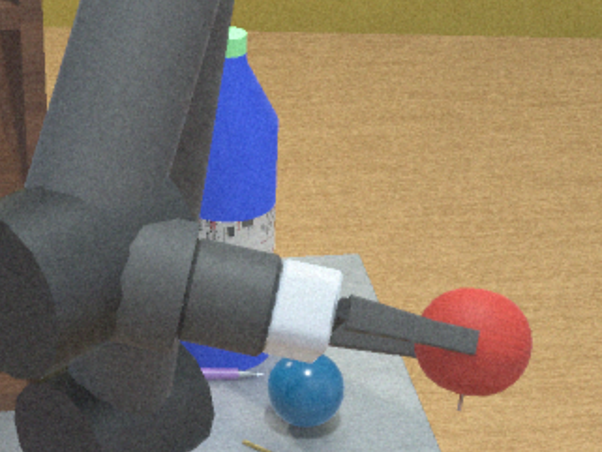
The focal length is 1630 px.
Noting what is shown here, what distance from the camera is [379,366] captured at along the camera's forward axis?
151.2 cm

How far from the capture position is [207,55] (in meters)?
1.042

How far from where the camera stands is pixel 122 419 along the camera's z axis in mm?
1192

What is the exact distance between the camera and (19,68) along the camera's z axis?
130.1 cm

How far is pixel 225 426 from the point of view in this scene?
1414 millimetres

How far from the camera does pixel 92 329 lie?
0.926 meters

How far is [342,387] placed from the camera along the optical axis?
1.401 m

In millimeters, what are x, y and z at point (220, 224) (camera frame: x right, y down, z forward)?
(-70, -2, 1422)

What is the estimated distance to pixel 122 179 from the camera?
3.090ft

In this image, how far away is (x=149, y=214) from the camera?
3.119 ft
